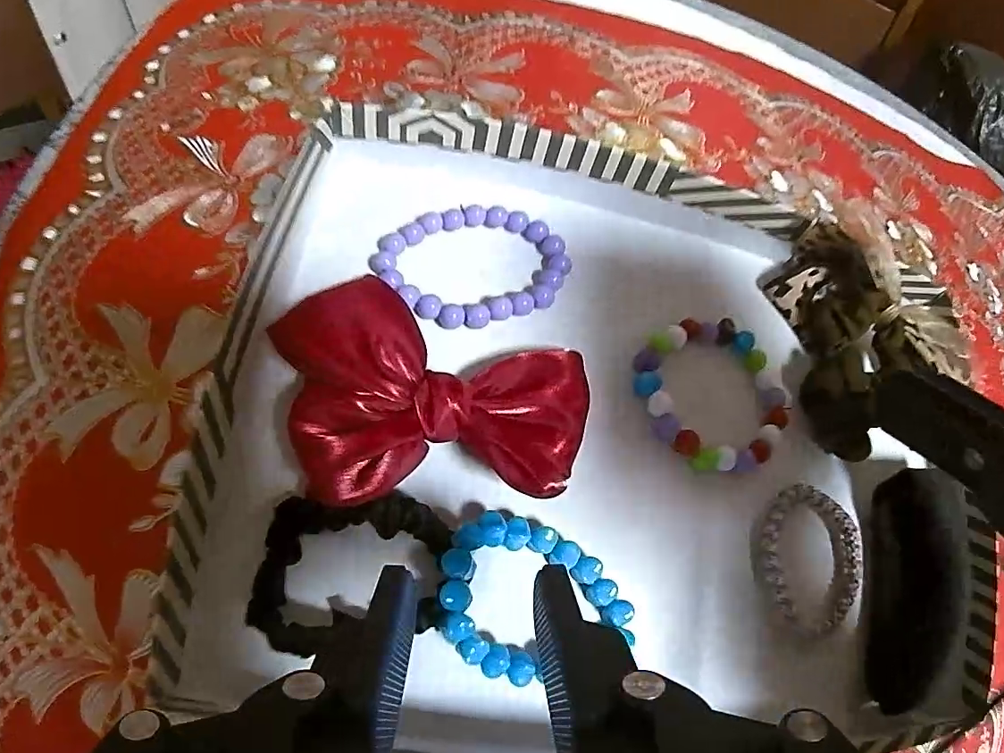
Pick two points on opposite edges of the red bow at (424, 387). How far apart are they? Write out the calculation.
Actual span: about 9.8 cm
Opposite edges: (299, 392), (587, 382)
Span in pixels = sqrt((587 - 299)^2 + (392 - 382)^2) = 288 px
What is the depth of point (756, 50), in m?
0.326
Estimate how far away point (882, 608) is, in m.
0.184
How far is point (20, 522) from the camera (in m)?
0.159
